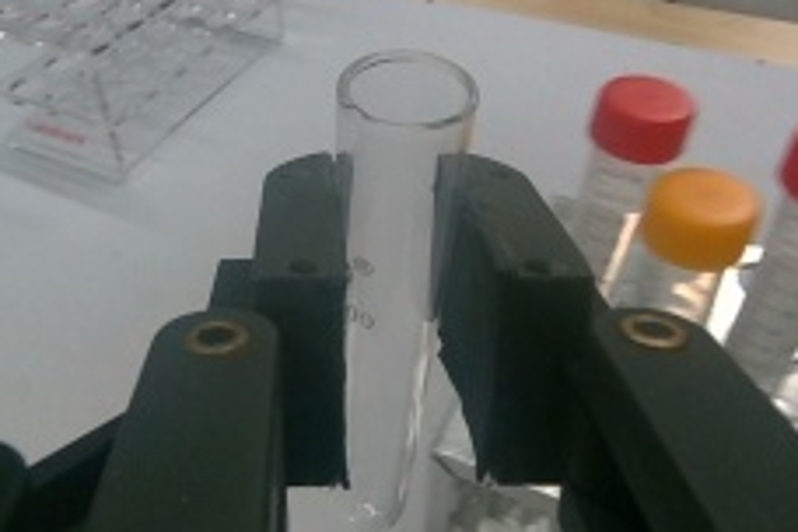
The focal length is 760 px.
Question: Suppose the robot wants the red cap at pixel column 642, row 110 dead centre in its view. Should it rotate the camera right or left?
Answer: right

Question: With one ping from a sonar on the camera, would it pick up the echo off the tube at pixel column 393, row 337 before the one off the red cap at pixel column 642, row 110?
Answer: yes

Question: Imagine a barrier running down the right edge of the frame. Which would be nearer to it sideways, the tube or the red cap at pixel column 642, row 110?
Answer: the red cap

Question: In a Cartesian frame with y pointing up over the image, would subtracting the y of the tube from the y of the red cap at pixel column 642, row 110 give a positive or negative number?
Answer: positive

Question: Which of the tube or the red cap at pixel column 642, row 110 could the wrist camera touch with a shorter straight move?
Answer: the tube

